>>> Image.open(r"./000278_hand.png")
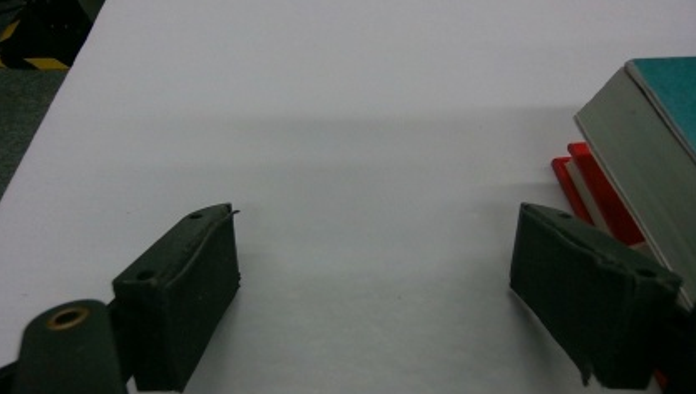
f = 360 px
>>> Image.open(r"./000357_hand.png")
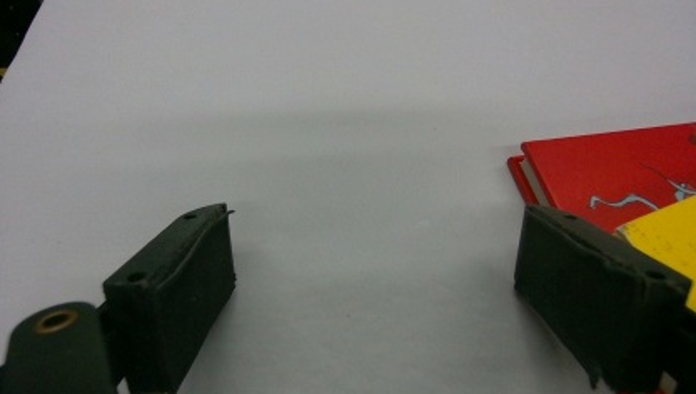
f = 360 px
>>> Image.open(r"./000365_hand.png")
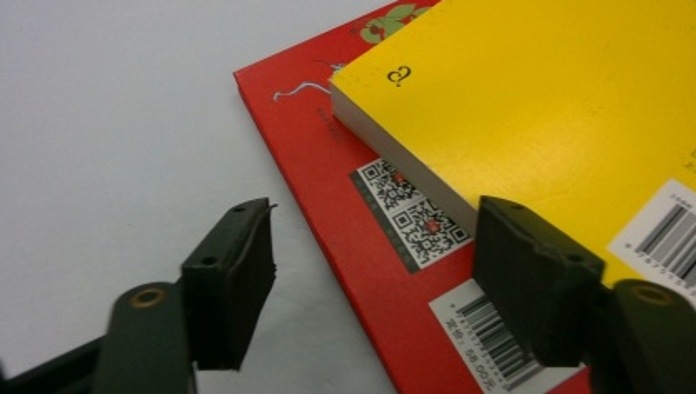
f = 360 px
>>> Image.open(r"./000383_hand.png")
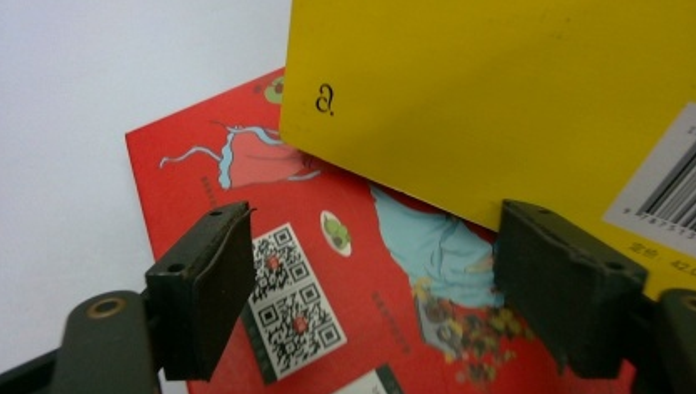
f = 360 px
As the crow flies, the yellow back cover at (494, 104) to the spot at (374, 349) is seven centimetres.
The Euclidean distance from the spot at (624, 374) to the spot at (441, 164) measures six centimetres.
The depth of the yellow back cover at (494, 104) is nine centimetres.
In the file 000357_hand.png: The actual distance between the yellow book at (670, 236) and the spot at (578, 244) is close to three centimetres.
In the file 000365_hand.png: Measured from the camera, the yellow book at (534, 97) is twelve centimetres away.
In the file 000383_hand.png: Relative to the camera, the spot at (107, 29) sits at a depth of twenty centimetres.
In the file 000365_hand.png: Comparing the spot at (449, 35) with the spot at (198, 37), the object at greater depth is the spot at (198, 37).
